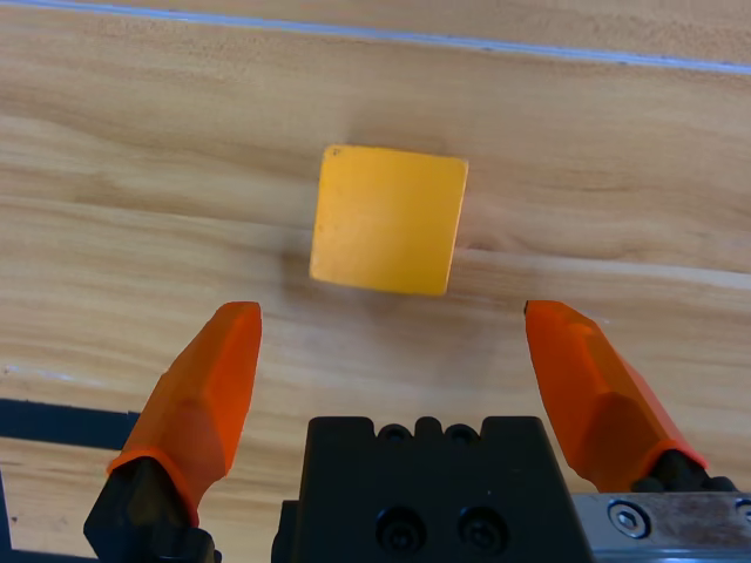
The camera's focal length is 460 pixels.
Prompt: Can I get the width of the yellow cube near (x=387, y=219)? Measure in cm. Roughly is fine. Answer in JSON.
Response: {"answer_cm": 4}

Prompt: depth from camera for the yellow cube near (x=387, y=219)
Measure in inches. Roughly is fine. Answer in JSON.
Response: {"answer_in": 5}

